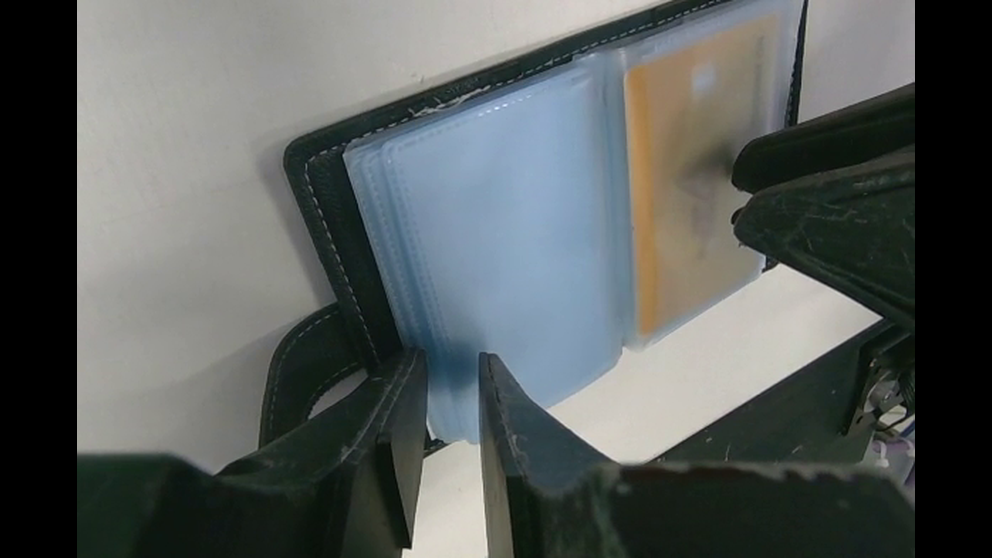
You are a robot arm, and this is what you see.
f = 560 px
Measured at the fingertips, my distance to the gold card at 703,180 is 92 mm.
